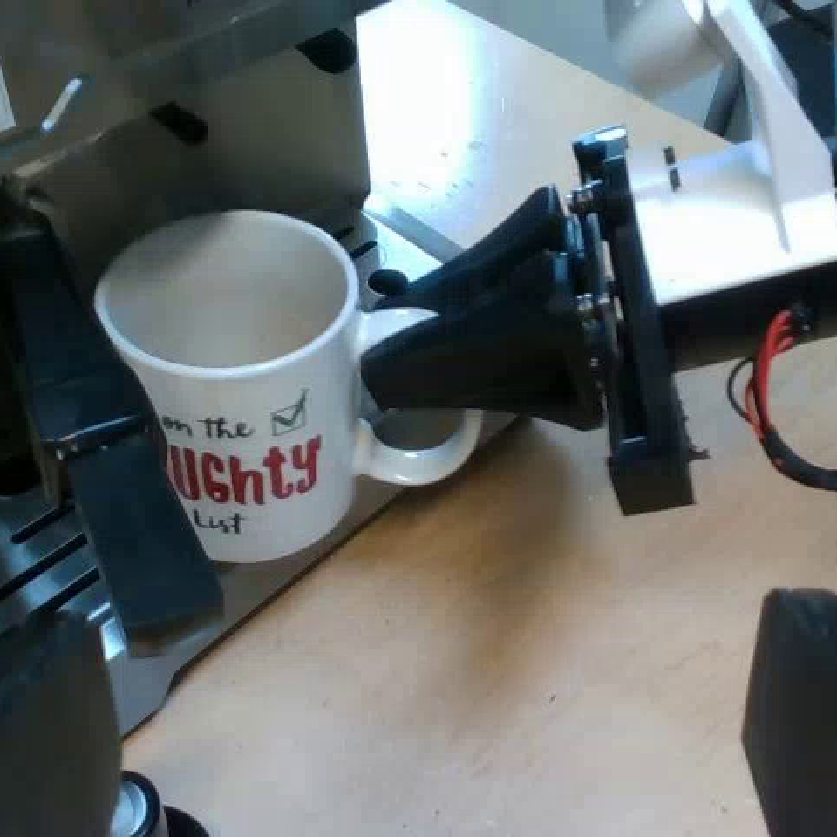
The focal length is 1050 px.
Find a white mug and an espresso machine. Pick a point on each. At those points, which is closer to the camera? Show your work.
White mug: pixel (236, 321), depth ≈ 37.4 cm
Espresso machine: pixel (14, 138), depth ≈ 23.4 cm
Comparison: 23.4 < 37.4
Answer: espresso machine
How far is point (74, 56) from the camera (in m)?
0.234
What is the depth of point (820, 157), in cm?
27.6
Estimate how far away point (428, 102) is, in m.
0.692
